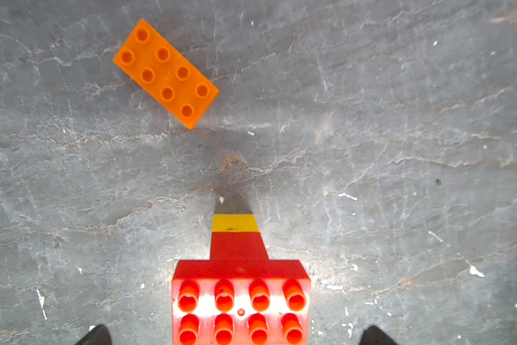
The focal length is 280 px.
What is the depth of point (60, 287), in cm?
21.8
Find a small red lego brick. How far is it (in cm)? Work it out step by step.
Location: (241, 296)
Opposite edges: (172, 280), (310, 280)
Apparent size = 310 - 172 = 138 px
Actual size: about 6.3 cm
Depth = focal length * actual size / apparent size = 280 * 6.3 / 138 = 12.8 cm
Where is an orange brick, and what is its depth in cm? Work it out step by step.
Location: (147, 58)
Opposite edges: (149, 93), (182, 56)
Apparent size = sqrt((182 - 149)^2 + (93 - 56)^2) = 50 px
Actual size: about 3.1 cm
Depth = focal length * actual size / apparent size = 280 * 3.1 / 50 = 17.4 cm
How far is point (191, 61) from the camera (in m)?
0.197
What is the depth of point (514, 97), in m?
0.214
